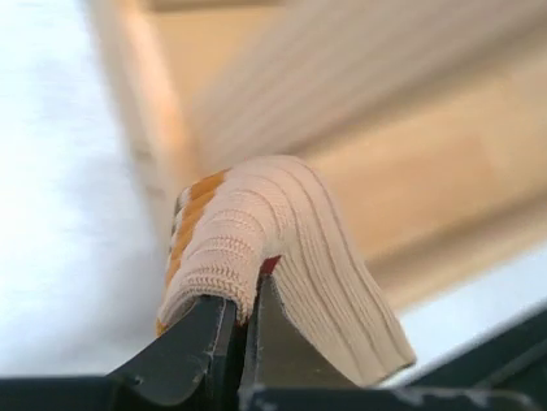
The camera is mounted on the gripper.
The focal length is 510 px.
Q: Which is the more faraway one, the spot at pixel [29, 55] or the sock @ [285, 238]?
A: The spot at pixel [29, 55]
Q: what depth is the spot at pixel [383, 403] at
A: Roughly 3.3 centimetres
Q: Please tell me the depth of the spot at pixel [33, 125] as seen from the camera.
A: Roughly 27.2 centimetres
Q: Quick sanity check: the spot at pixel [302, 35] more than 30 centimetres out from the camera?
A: No
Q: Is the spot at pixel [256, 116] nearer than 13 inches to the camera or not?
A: Yes
